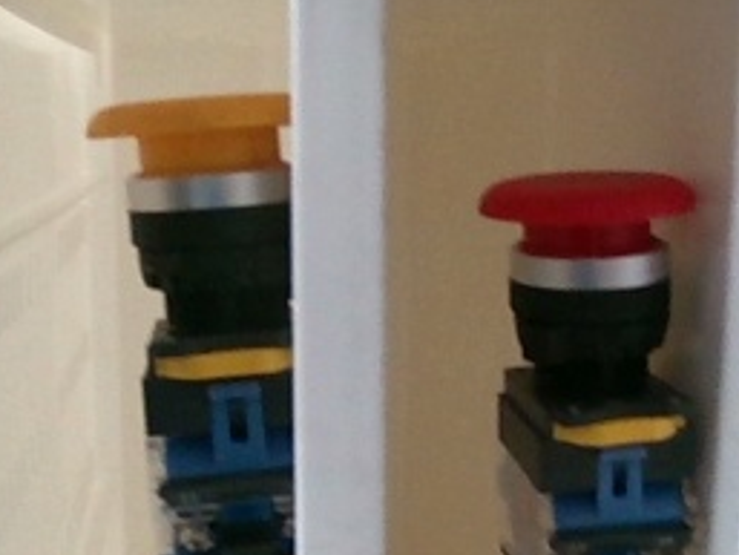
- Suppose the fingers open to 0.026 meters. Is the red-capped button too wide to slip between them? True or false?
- False.
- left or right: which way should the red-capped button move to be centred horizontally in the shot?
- Left.
